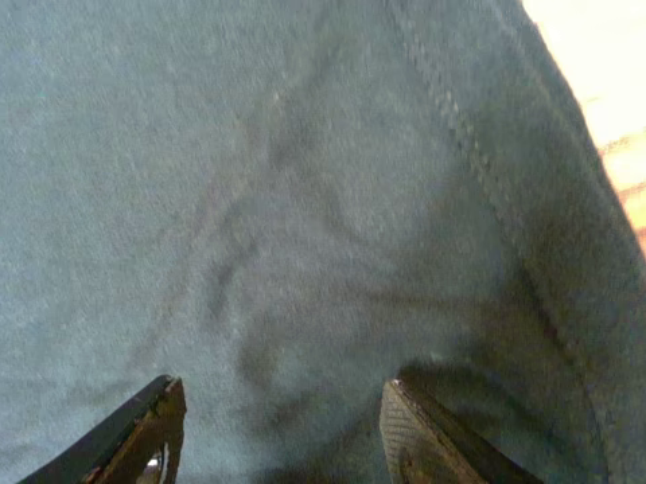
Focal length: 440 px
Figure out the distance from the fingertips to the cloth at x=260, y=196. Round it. Around 5 cm.
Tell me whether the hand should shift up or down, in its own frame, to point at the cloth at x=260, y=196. Up.
